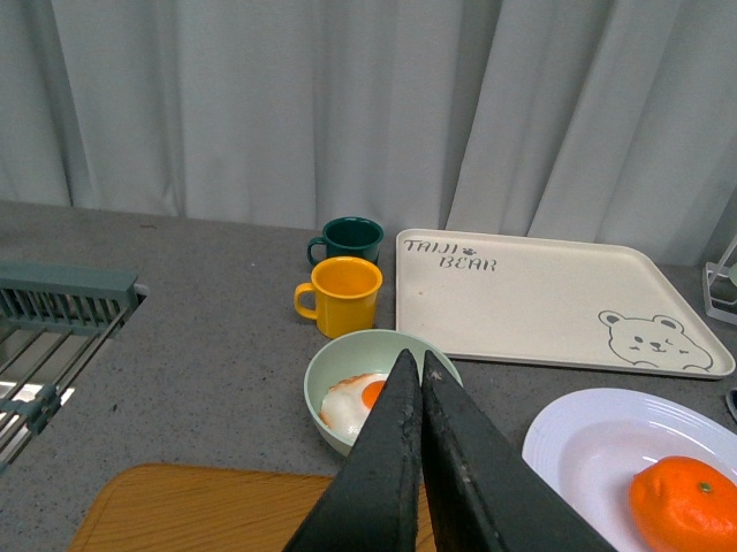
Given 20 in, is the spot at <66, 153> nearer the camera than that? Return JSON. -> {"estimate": false}
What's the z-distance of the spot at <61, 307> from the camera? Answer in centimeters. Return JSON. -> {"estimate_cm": 59.6}
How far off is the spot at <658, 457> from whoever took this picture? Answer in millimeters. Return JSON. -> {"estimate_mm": 401}
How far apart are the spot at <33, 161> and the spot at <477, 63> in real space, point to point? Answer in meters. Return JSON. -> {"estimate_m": 0.672}
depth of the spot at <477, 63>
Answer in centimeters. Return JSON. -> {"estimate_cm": 58.0}
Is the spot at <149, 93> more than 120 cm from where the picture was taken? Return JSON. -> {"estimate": false}
